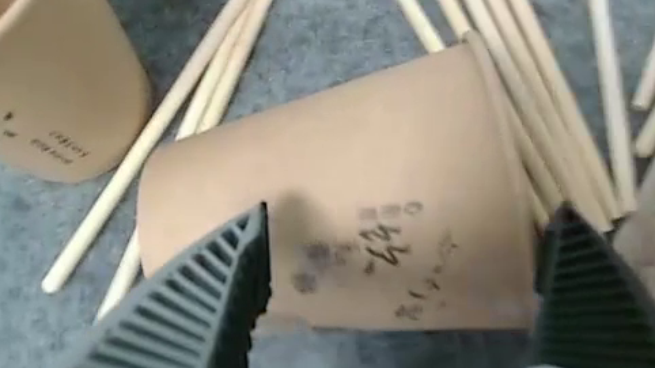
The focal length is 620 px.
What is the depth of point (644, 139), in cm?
18.4
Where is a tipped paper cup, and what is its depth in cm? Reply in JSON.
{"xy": [337, 169], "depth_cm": 13.0}
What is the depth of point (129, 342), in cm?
8.8
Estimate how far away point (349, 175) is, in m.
0.13
